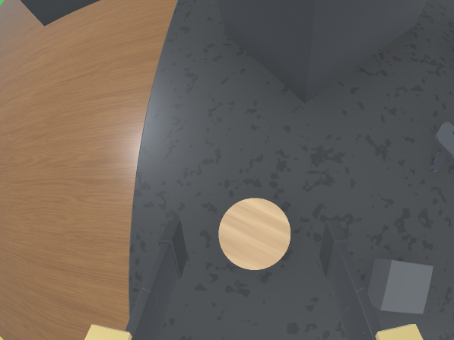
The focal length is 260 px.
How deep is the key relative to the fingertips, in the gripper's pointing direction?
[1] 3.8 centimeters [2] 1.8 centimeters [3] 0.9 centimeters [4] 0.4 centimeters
1
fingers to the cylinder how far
0.4 centimeters
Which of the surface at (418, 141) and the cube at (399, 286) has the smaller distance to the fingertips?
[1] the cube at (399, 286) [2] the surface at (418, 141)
1
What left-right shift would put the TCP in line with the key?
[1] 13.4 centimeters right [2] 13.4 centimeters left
1
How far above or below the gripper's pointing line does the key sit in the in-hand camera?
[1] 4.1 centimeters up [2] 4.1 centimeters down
1
